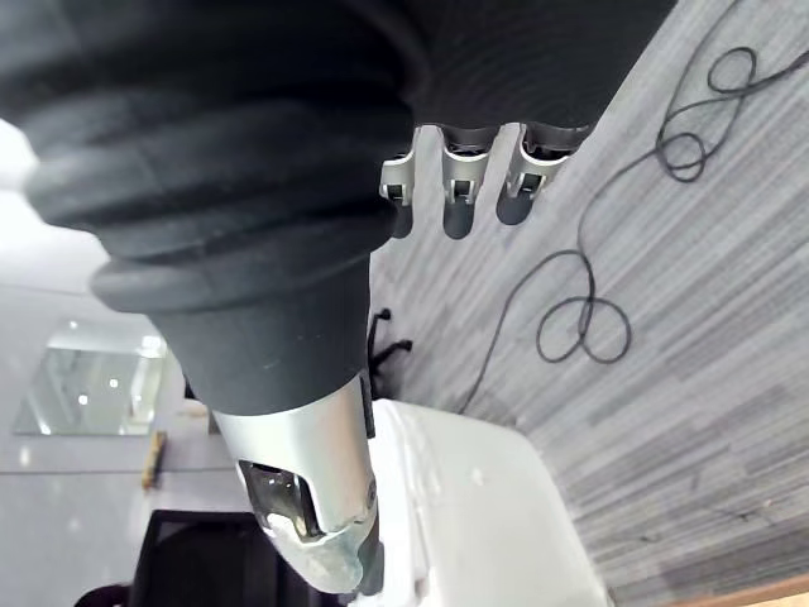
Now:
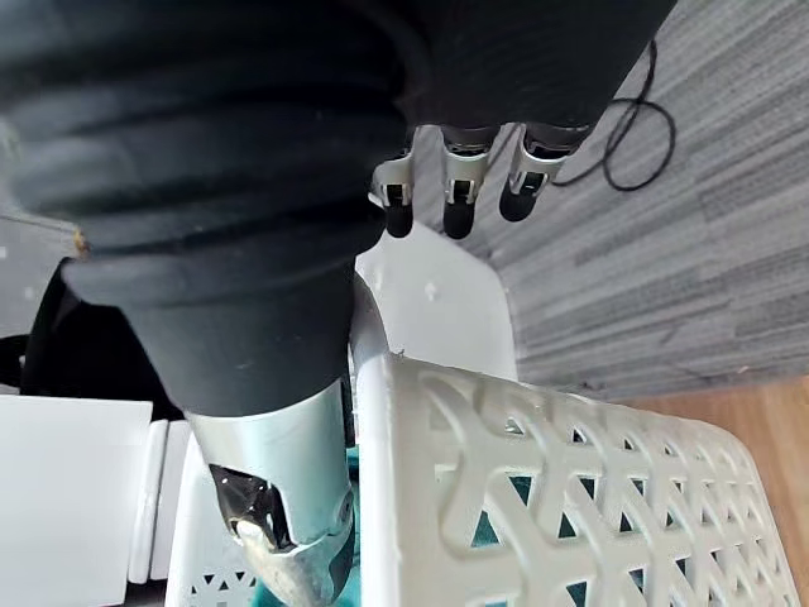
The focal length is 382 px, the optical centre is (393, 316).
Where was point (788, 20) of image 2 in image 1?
[675, 231]
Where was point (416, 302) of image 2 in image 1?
[469, 494]
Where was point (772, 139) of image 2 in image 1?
[700, 316]
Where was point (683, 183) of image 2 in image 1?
[649, 352]
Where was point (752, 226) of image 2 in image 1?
[716, 383]
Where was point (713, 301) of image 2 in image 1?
[716, 447]
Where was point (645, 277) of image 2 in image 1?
[653, 431]
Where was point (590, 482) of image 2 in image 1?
out of view
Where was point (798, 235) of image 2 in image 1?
[753, 387]
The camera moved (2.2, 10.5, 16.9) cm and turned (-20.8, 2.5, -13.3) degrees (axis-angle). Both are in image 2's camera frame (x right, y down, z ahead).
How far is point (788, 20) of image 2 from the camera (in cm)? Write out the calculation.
Match in image 1: (675, 231)
Lens distortion: too large to triangulate
Estimated depth ~ 46.7 cm
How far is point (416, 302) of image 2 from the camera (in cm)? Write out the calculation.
Match in image 1: (469, 494)
Lens distortion: small
Without the rotation = (469, 494) rotated by (20.8, -2.5, 13.3) degrees = (422, 354)
Disparity in y = 354 - 302 = 52 px
Pixels from centre = 354 - 316 = 38 px
Depth = (focal length * move down - pixels from centre * move ahead) / disparity = (382 * 10.5 - 38 * 16.9) / 52 = (4011 - 642.2) / 52 = 3368.8 / 52 = 64.8 cm
